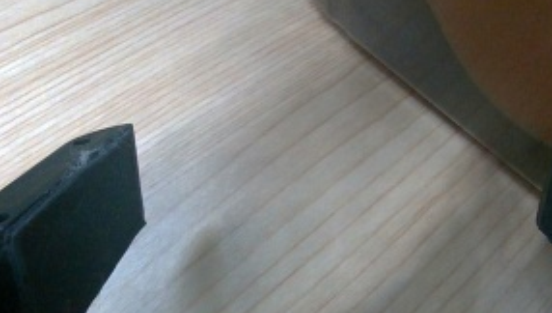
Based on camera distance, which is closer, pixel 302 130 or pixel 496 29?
pixel 496 29

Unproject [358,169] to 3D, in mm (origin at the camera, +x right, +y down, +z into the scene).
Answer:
(25, 4, 125)

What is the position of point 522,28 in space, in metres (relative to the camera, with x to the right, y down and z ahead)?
(0.054, -0.028, 0.087)

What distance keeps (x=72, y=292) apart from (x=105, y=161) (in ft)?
0.073

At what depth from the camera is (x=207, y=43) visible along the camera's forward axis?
0.477 feet

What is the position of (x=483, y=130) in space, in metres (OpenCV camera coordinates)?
(0.061, -0.008, 0.119)

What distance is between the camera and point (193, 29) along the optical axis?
5.84 inches

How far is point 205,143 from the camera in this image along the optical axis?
0.428 ft

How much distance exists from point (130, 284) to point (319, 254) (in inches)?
2.00

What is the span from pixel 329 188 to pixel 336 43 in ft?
0.174

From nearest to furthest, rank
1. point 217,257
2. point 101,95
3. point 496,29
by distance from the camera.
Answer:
point 496,29
point 217,257
point 101,95

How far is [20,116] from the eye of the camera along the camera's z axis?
137 millimetres

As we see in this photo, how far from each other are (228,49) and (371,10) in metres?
0.053

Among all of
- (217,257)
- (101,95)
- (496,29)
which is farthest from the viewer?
(101,95)

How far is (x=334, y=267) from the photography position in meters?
0.114

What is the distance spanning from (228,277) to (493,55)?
0.088 metres

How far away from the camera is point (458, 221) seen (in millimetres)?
117

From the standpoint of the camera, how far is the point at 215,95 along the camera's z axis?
137 millimetres

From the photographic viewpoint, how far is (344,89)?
13.6 centimetres

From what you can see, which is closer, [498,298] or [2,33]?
[498,298]

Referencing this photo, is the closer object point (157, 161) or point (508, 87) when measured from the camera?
point (508, 87)

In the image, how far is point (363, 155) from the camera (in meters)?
0.126

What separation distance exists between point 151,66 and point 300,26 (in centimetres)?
5.3
